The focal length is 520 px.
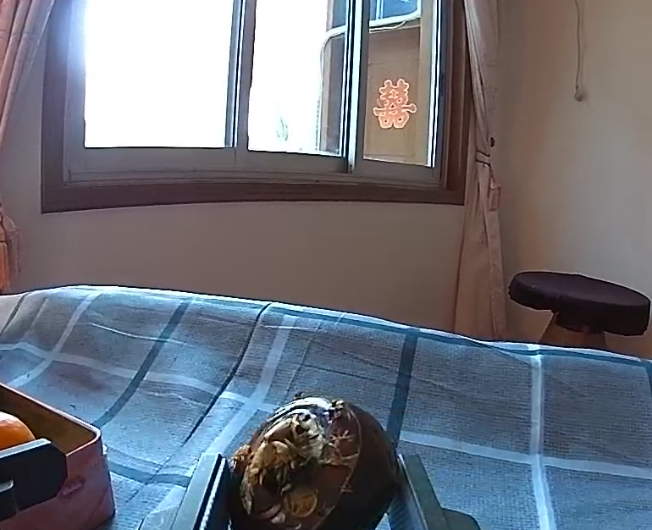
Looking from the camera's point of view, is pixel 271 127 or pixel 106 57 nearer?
pixel 106 57

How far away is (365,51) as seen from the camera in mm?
1873

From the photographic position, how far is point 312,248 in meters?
1.776

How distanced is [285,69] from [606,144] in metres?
1.511

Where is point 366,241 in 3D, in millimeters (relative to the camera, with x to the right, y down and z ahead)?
(152, -89, 1972)

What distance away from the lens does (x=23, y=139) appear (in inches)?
41.01

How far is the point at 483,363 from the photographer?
0.389 m

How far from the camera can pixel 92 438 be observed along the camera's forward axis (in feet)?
0.807

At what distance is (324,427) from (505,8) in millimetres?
2830

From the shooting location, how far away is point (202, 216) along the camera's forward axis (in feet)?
4.748

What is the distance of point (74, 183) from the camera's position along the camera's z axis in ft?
3.842

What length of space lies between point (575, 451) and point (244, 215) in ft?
4.364

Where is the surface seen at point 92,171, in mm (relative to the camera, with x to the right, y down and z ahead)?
(-592, -254, 1229)

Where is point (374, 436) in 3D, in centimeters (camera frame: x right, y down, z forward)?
(1.1, 3.6, 10.6)

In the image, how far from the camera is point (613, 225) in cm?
216.7

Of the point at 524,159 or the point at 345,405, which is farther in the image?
the point at 524,159

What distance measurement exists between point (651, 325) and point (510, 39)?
1574mm

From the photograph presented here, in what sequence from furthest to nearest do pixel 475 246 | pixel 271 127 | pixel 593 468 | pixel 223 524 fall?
pixel 475 246
pixel 271 127
pixel 593 468
pixel 223 524

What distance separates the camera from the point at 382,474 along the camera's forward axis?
101 millimetres

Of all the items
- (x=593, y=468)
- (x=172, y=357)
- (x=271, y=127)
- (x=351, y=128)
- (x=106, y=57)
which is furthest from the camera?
(x=351, y=128)

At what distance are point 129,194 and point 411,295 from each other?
1337mm

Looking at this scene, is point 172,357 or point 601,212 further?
point 601,212

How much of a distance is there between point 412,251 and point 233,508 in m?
2.122
